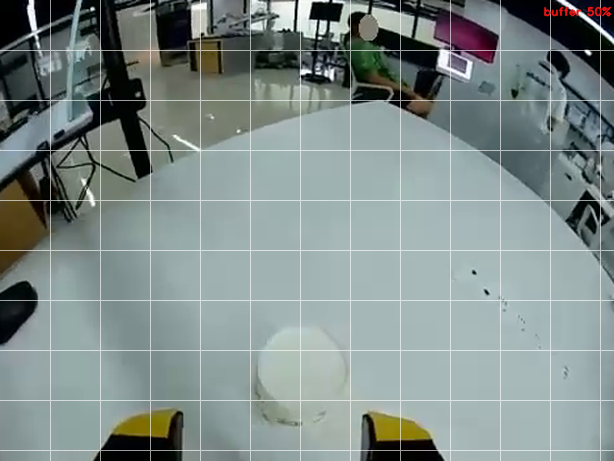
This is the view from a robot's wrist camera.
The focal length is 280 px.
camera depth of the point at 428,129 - 29.6 inches
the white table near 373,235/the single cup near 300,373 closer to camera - The single cup
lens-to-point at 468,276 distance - 13.0 inches
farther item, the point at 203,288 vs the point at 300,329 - The point at 203,288
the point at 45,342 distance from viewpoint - 7.2 inches
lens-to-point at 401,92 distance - 64.4 inches
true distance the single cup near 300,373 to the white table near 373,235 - 9.7 inches
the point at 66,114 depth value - 8.9 inches
